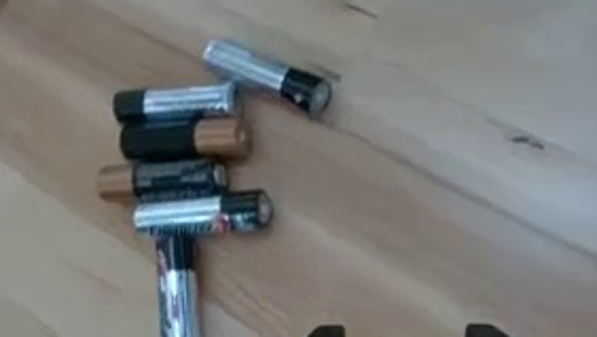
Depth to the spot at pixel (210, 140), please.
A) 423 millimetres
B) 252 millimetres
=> B
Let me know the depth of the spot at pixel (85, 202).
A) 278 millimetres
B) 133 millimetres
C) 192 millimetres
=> A
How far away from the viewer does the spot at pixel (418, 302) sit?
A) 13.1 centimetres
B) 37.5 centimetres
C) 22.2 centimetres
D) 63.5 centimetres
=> C
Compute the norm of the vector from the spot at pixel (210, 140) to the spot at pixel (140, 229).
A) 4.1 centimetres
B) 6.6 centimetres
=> A
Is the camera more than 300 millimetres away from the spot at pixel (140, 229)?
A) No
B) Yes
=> A
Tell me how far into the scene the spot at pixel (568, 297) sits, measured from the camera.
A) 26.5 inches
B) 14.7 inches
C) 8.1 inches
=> C
